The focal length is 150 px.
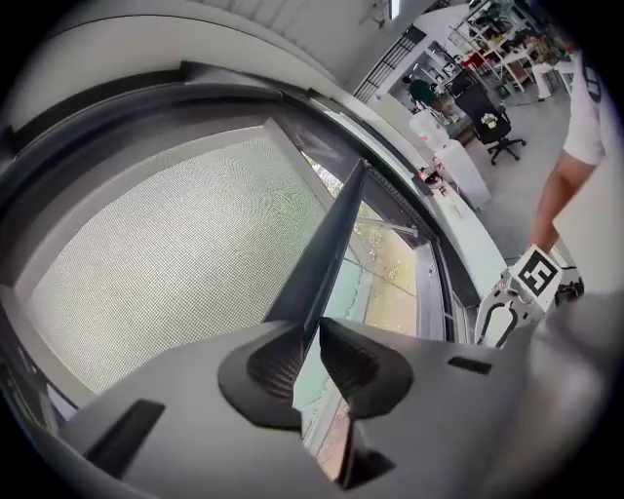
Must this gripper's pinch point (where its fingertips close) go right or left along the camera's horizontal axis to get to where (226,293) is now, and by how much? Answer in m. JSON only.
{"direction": "left", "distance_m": 0.170}

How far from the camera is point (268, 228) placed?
369mm

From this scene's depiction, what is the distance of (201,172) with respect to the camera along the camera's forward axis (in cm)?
26.6

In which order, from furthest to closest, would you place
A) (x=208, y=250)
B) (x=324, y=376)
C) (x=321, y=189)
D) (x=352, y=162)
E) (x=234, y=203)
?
(x=321, y=189)
(x=352, y=162)
(x=324, y=376)
(x=234, y=203)
(x=208, y=250)

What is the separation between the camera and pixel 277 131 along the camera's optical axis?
0.430 metres

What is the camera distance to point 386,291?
60.5cm

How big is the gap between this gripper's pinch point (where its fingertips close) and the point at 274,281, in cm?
25.1

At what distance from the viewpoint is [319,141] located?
0.434 m

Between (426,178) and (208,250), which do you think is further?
(426,178)

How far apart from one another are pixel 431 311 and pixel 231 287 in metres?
0.531

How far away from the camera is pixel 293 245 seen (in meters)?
0.416

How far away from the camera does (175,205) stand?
0.718 ft

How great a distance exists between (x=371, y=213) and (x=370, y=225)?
49 millimetres

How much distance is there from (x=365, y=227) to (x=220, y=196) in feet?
1.759

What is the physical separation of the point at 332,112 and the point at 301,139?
164.2 cm

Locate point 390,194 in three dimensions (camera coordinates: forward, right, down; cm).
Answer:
(45.4, 27.6, -18.2)

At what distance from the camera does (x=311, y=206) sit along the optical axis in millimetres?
521

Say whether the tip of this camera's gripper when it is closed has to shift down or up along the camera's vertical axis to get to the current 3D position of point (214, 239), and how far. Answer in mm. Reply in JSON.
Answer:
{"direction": "up", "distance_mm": 69}

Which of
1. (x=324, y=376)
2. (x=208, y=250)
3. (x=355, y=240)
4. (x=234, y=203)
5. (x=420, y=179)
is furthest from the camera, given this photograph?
(x=420, y=179)

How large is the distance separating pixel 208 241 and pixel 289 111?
477mm

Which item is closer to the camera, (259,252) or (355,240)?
(259,252)

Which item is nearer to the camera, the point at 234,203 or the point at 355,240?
the point at 234,203

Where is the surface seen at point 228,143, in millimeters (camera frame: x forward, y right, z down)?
(324, -223, -284)

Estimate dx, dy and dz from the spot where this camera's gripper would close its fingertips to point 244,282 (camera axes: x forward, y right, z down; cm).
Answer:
(18.0, -14.6, 2.0)

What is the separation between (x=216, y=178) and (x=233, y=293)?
0.262 m

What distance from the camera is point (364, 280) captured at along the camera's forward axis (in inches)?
25.44

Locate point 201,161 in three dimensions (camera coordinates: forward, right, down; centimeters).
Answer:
(26.8, -25.3, -20.0)
